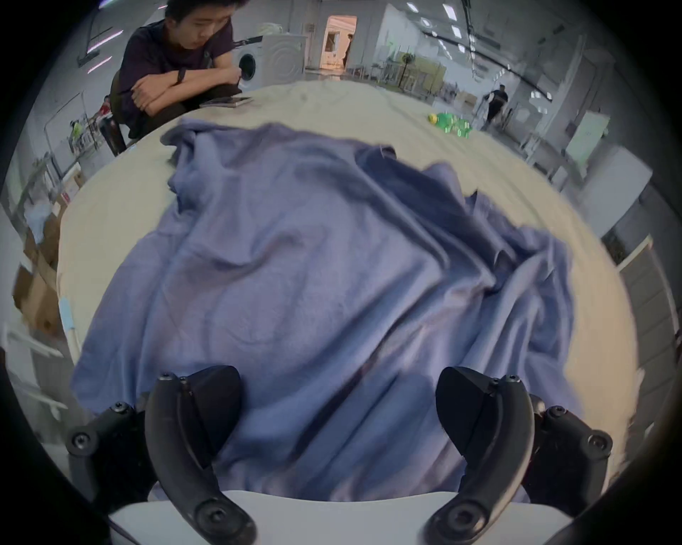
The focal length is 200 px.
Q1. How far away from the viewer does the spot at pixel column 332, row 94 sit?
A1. Around 16.2 inches

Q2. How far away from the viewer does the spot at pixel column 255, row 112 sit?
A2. Around 10.9 inches

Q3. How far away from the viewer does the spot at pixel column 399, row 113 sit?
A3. Around 15.4 inches

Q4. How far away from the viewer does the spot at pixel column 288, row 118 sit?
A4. Around 10.4 inches

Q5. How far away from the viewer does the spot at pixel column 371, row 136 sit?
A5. Around 10.4 inches

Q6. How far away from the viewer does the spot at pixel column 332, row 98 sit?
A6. Around 15.1 inches

